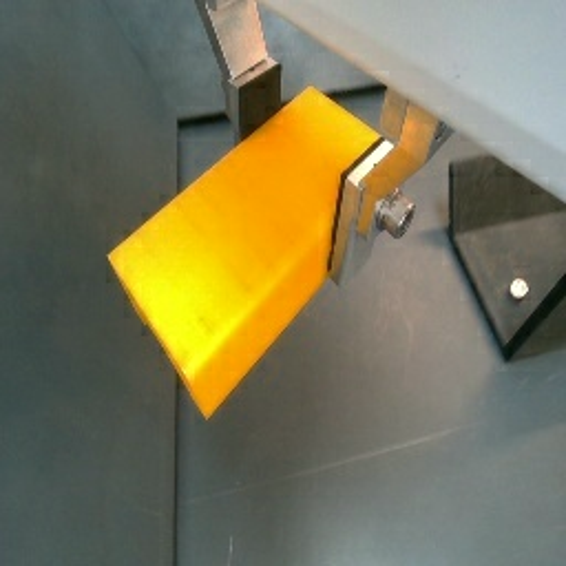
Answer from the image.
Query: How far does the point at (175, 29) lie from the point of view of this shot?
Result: Depth: 0.313 m.
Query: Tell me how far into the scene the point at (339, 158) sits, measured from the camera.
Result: Around 0.138 m.
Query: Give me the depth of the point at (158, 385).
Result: Estimated at 0.201 m.
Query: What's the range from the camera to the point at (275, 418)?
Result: 0.209 m.
